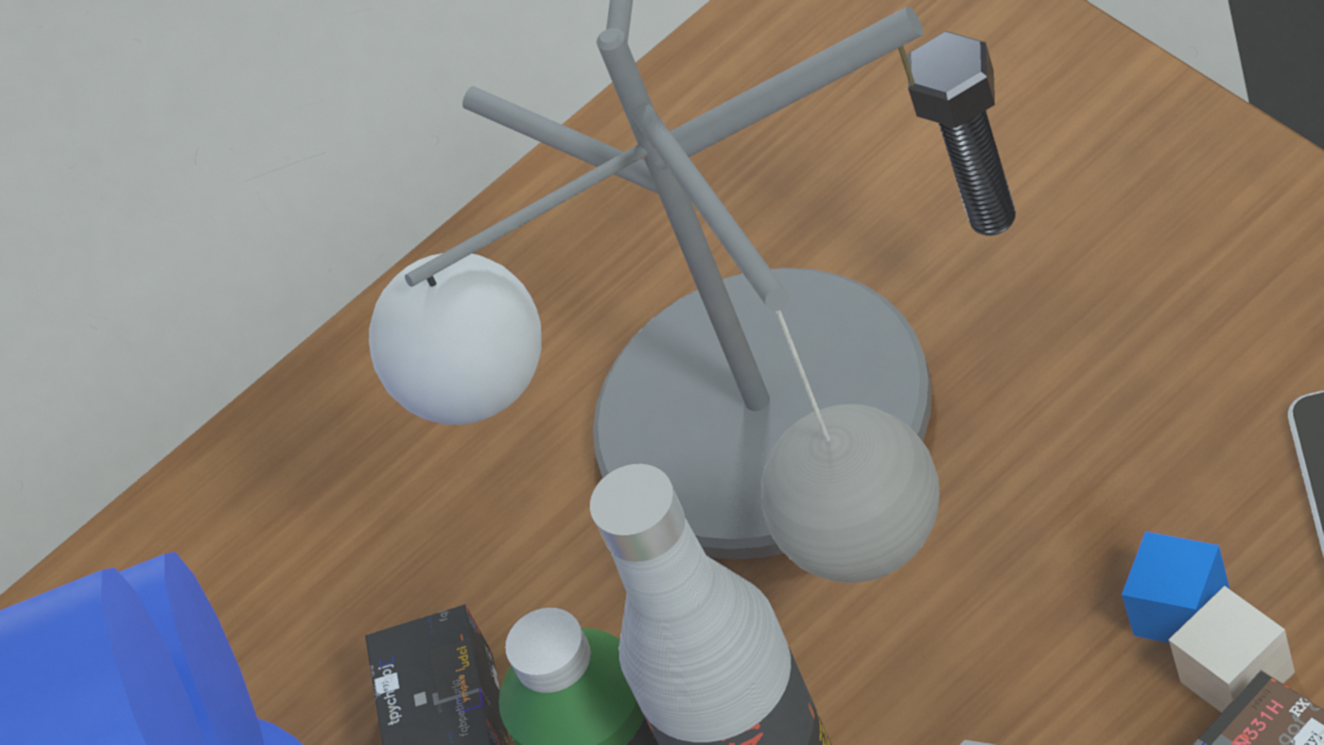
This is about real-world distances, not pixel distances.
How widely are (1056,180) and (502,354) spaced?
335 mm

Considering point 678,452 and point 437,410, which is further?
point 678,452

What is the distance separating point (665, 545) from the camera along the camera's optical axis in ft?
4.172

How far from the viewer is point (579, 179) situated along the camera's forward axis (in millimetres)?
1408

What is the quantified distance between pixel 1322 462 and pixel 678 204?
28.2cm

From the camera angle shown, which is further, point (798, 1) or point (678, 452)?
point (798, 1)

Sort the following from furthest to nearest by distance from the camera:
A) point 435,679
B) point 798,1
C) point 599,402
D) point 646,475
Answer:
1. point 798,1
2. point 599,402
3. point 435,679
4. point 646,475

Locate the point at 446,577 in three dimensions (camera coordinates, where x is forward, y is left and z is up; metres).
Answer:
(1.565, 0.092, -0.088)

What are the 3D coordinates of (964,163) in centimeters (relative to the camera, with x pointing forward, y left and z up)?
(145.0, -12.0, 8.3)

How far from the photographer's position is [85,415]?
8.247 feet

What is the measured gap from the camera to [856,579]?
135.0cm

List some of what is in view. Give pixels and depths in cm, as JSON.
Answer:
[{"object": "bottle", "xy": [696, 628], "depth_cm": 130.6}, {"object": "cube", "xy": [1171, 583], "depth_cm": 143.2}]

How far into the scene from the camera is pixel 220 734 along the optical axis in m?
1.357

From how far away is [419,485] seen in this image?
62.94 inches

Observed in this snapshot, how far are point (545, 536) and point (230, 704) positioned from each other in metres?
0.210

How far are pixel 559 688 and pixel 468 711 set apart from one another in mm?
96

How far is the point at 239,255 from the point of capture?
2.566 meters

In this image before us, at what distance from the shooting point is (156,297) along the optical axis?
256.3cm
